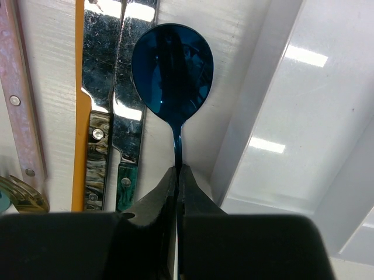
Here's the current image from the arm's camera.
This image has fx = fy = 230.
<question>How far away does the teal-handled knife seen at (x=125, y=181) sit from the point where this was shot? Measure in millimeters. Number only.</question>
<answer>148</answer>
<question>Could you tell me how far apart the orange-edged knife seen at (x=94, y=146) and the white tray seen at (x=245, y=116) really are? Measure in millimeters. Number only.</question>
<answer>91</answer>
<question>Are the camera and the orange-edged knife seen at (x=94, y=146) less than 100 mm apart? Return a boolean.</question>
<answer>False</answer>
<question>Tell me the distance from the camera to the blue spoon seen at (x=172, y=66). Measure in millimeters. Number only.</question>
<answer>112</answer>
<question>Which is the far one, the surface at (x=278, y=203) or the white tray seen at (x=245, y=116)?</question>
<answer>surface at (x=278, y=203)</answer>
